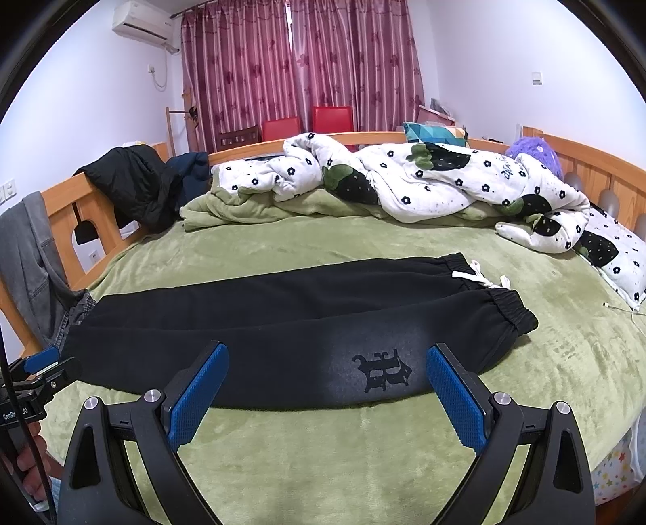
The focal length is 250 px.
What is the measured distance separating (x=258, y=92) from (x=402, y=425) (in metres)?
2.603

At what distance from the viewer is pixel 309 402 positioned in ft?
0.898

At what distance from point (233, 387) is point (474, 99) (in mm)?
2275

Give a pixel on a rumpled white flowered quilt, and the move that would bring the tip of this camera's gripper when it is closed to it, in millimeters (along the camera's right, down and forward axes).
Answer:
[424,182], offset (296, -320, 557)

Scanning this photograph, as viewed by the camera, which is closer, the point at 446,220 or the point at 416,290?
the point at 416,290

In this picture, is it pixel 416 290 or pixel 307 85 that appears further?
pixel 307 85

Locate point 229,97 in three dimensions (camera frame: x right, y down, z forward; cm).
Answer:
(-95.3, -172.7, 183.3)

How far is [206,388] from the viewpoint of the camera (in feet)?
0.279

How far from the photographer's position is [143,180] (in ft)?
2.399

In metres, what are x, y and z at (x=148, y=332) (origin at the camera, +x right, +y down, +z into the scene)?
(-0.333, 0.107, 0.369)

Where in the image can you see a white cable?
(624,309)

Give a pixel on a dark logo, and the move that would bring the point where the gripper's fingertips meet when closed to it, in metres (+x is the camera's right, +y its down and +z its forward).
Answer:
(384, 370), offset (0.070, 0.082, 0.161)

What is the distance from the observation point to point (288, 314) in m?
0.426

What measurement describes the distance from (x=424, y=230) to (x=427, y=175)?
0.180m

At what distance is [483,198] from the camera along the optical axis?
0.618 metres

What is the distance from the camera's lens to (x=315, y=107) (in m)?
1.901

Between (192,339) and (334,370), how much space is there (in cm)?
23.7

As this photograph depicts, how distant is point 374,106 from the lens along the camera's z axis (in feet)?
6.487

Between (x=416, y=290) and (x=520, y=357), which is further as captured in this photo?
(x=416, y=290)

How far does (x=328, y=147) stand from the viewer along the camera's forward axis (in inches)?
29.43
